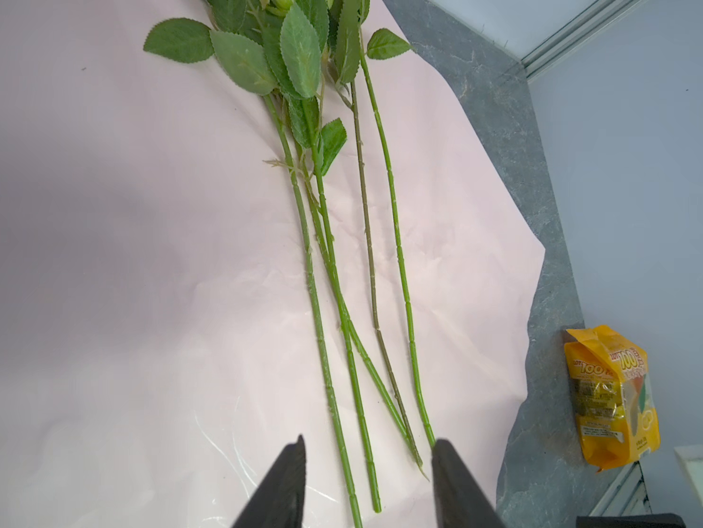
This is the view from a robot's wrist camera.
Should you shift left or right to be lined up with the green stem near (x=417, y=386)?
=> Right.
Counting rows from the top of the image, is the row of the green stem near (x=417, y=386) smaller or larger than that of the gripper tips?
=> Smaller.
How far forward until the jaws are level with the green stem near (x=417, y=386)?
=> 16.3cm.
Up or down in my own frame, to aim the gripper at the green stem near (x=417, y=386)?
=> Down.
